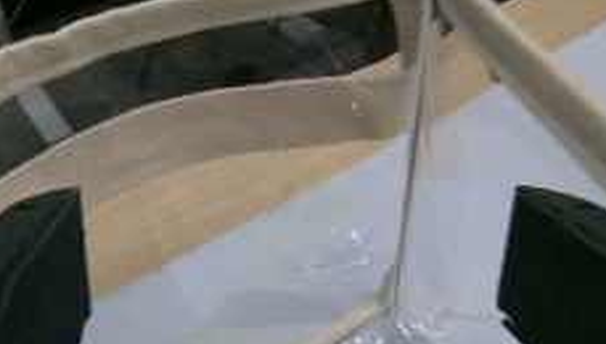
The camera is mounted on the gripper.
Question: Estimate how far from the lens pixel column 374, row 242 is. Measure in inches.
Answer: 13.2 in

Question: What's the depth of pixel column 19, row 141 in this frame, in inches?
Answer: 6.3 in

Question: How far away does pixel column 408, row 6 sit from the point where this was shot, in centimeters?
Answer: 15.3 cm

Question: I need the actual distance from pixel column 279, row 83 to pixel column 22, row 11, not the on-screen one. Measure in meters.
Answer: 1.814 m

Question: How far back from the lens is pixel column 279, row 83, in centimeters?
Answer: 17.3 cm

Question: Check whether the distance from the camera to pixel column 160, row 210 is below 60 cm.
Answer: yep

